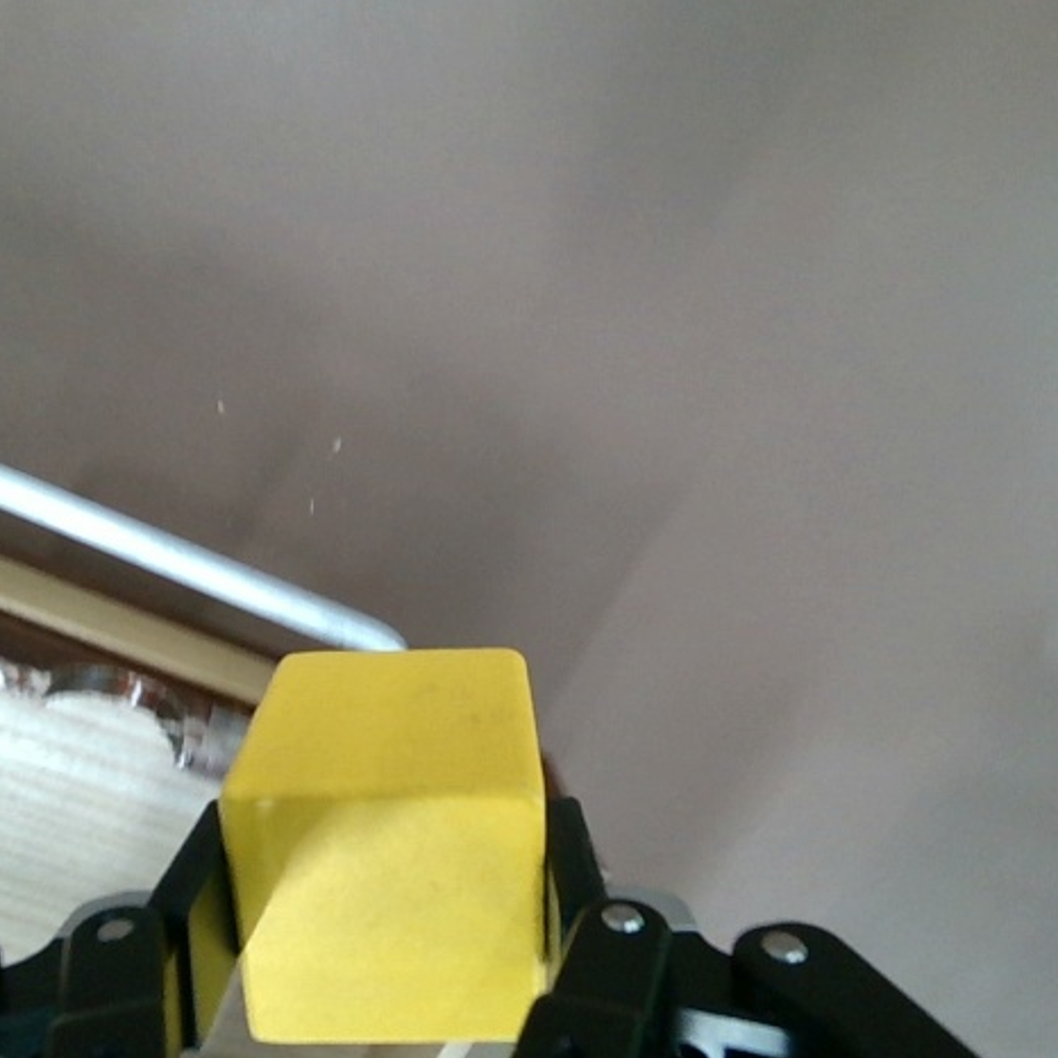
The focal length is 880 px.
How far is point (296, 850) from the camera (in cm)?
13.5
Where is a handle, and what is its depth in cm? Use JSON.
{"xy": [78, 518], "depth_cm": 26.4}
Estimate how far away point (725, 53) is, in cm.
37.5
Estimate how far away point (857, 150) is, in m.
0.39
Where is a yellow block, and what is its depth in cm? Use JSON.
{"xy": [382, 802], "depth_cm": 13.3}
